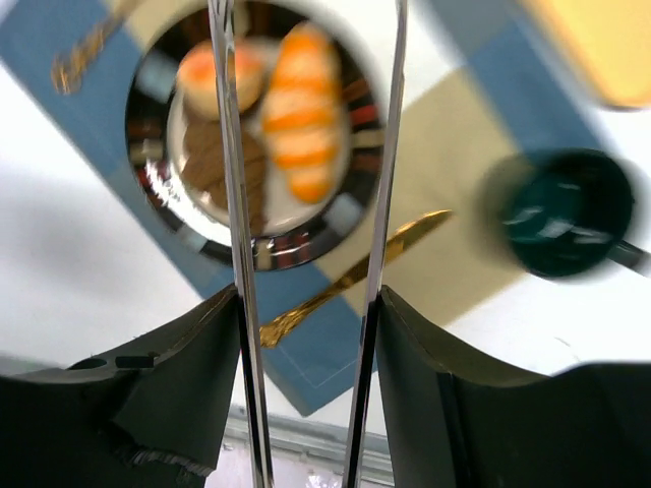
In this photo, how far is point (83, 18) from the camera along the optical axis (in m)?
0.35

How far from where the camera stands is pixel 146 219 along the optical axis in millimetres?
388

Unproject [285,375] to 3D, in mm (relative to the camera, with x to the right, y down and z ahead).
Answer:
(-42, 130, 414)

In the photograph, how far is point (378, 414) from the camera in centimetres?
41.3

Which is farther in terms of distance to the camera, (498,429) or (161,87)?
(161,87)

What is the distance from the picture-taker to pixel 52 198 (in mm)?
397

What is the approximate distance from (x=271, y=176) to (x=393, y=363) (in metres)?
0.27

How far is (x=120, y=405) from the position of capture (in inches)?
2.35

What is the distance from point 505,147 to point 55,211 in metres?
0.43

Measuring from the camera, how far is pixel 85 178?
1.270 ft

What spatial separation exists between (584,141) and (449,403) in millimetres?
341

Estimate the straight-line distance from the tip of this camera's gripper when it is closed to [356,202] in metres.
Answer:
0.20

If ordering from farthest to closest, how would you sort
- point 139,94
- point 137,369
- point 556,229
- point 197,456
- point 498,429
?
point 139,94 → point 556,229 → point 197,456 → point 137,369 → point 498,429

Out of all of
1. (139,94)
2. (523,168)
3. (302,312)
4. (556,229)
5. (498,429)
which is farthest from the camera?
(302,312)

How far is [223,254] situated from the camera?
365mm

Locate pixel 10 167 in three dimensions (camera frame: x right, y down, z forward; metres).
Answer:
(-0.316, -0.083, 0.394)

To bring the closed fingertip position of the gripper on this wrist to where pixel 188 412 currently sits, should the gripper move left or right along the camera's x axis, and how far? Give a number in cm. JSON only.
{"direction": "left", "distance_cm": 2.5}

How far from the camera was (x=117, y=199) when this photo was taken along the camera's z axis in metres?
0.39

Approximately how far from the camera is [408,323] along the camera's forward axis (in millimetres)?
104

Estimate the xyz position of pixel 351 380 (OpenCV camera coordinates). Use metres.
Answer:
(0.026, 0.133, 0.405)

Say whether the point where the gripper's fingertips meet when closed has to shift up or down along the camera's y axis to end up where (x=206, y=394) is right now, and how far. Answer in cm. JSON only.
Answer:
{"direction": "down", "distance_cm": 2.1}

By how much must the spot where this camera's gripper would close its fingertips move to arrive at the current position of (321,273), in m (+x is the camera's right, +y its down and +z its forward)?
(0.003, 0.006, 0.231)

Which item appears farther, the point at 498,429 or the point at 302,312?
the point at 302,312

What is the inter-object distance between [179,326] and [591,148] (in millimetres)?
352

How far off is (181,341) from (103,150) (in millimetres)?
356

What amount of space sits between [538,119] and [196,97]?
269 mm

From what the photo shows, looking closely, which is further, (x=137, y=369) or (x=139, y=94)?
(x=139, y=94)
